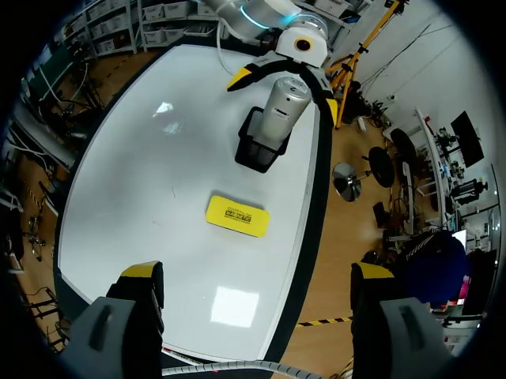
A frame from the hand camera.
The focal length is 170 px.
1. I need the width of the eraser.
That'd be about 4.8 cm.
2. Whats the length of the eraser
Somewhere around 11.1 cm.
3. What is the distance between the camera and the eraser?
Estimated at 28.7 cm.
